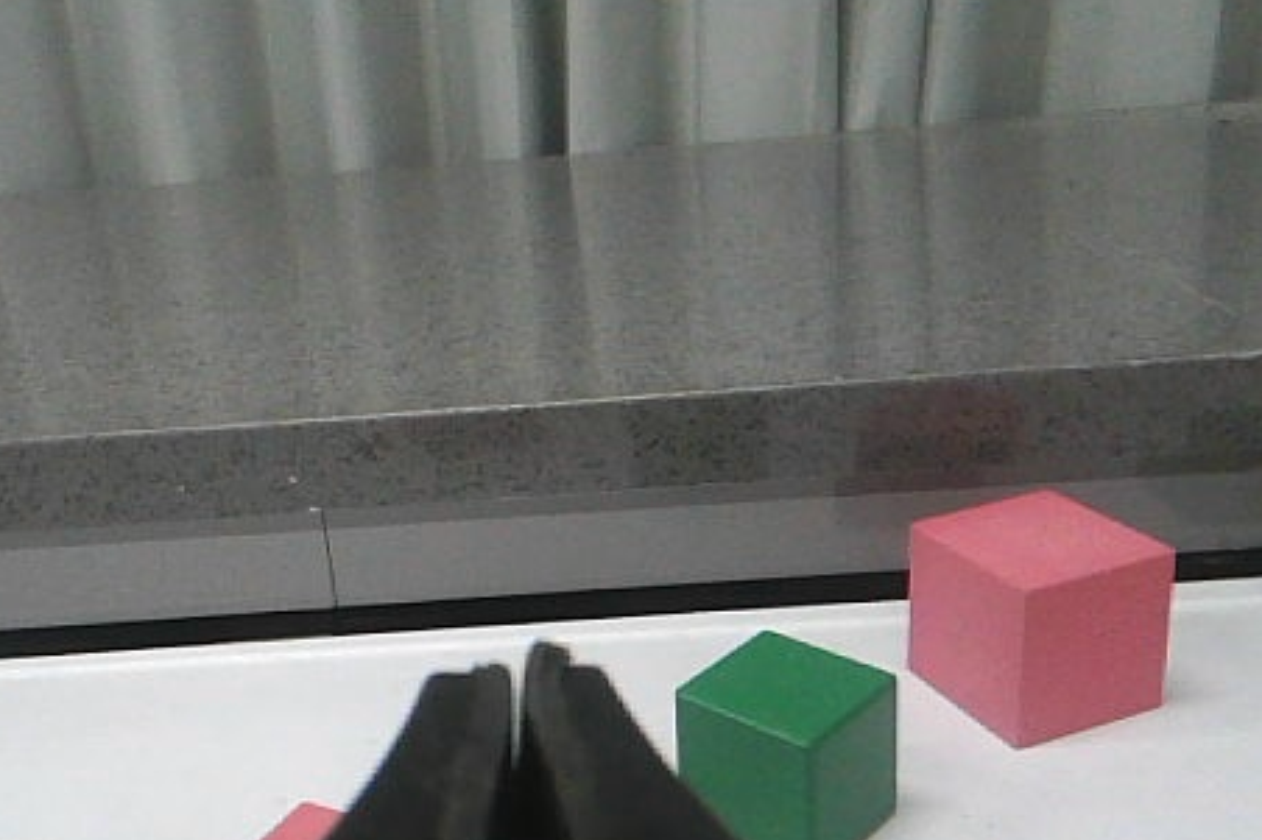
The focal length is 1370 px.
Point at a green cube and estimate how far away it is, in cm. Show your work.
Position in the image: (788, 749)
Edges: (726, 657), (878, 827)
Size in pixels = √((878 - 726)² + (827 - 657)²) = 228 px
Actual size ≈ 6.9 cm
Depth = focal length × actual size / size in pixels = 1370 × 6.9 / 228 = 41.5 cm
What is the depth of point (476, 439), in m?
0.538
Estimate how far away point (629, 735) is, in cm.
10.4
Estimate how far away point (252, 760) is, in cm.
49.5
